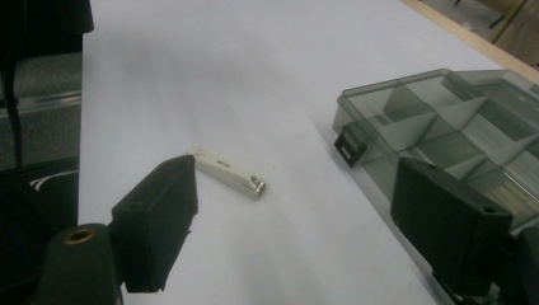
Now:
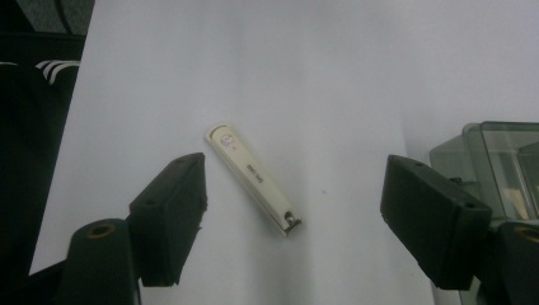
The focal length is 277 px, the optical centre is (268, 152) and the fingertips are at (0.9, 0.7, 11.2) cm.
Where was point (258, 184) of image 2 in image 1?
[228, 168]
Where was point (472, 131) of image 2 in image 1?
[341, 100]
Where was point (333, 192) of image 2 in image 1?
[281, 167]
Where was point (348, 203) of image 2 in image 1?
[294, 169]
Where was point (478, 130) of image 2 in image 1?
[344, 97]
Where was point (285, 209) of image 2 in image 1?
[250, 174]
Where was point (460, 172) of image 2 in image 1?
[350, 131]
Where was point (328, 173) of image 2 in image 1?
[273, 155]
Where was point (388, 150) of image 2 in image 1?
[307, 133]
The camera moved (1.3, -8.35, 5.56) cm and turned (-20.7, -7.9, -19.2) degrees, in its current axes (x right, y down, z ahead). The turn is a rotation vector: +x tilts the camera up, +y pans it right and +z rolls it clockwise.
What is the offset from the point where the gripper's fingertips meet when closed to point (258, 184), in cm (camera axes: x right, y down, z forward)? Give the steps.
In image 1: (228, 168)
Lens distortion: small
With the camera's turn undone = (228, 168) rotated by (20.7, 7.9, 19.2) degrees = (279, 59)
Disparity in y = 59 - 184 = -125 px
Pixels from centre = 59 - 152 = -93 px
Depth = (focal length · move down - pixels from centre · move ahead) / disparity = (277 · (-8.35) - (-93) · 5.56) / (-125) = (-2312.95 - (-517.08)) / (-125) = -1795.87 / (-125) = 14.4 cm
Right of the camera = (x - centre x) · depth / focal length = (258 - 268) · 14.4 / 277 = -0.5 cm
Down from the camera = (y - centre y) · depth / focal length = (184 - 152) · 14.4 / 277 = 1.7 cm
From the fingertips = (right, down, depth) - fingertips = (-0.5, 1.7, 14.4) - (0.9, 0.7, 11.2) = (-1.4, 1.0, 3.2) cm
If I closed now, would that point be between the fingertips? no
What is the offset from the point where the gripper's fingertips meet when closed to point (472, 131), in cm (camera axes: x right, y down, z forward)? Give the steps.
In image 1: (341, 100)
Lens distortion: small
With the camera's turn undone = (341, 100) rotated by (20.7, 7.9, 19.2) degrees = (431, 21)
Disparity in y = 21 - 131 = -110 px
Pixels from centre = 21 - 152 = -131 px
Depth = (focal length · move down - pixels from centre · move ahead) / disparity = (277 · (-8.35) - (-131) · 5.56) / (-110) = (-2312.95 - (-728.36)) / (-110) = -1584.59 / (-110) = 14.4 cm
Right of the camera = (x - centre x) · depth / focal length = (472 - 268) · 14.4 / 277 = 10.6 cm
Down from the camera = (y - centre y) · depth / focal length = (131 - 152) · 14.4 / 277 = -1.1 cm
From the fingertips = (right, down, depth) - fingertips = (10.6, -1.1, 14.4) - (0.9, 0.7, 11.2) = (9.7, -1.8, 3.2) cm
If I closed now, would that point be between the fingertips? no
